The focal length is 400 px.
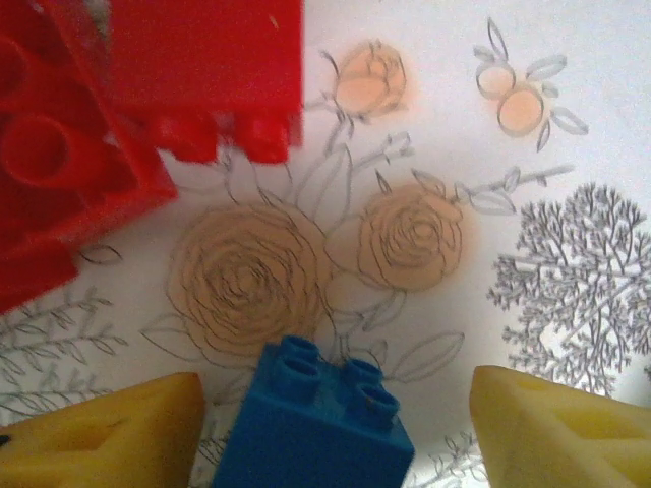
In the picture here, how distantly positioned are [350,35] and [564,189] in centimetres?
6.7

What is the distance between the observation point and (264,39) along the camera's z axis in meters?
0.065

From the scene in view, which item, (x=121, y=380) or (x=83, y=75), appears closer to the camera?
(x=83, y=75)

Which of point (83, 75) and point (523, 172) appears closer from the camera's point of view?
point (83, 75)

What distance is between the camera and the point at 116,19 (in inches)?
2.50

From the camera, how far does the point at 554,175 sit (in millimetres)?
101

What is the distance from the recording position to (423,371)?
0.330ft

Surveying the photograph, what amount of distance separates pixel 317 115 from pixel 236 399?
7.3cm

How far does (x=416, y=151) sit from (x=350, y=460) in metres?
0.070

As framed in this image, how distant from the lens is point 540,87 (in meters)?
0.100

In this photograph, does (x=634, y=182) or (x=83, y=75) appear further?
(x=634, y=182)

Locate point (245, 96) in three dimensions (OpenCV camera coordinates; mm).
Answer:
(-14, -25, 65)

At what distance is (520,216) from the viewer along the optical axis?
101mm

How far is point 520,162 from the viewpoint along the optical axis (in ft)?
0.329

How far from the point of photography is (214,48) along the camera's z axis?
65mm

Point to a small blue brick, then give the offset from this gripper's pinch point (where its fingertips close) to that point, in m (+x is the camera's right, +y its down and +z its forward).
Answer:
(316, 421), offset (-0.004, -0.004, -0.026)

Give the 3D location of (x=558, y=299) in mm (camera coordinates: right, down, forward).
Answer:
(60, 14, 102)

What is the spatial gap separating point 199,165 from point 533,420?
8.7 centimetres
